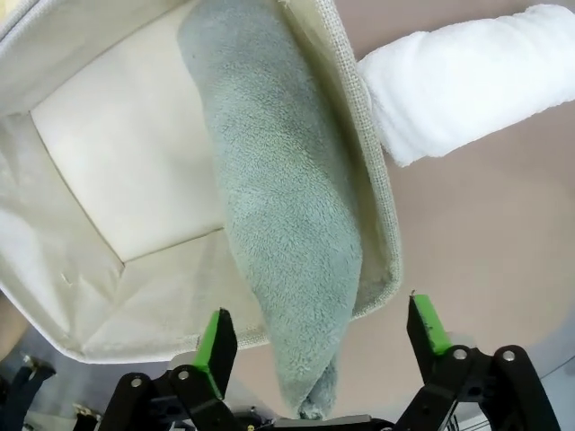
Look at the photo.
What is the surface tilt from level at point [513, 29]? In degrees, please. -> 62 deg
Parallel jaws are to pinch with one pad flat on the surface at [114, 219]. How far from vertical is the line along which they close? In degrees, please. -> 1 deg
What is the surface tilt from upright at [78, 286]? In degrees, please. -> 3 deg
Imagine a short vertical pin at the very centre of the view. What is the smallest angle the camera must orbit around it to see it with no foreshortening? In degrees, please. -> 59 deg
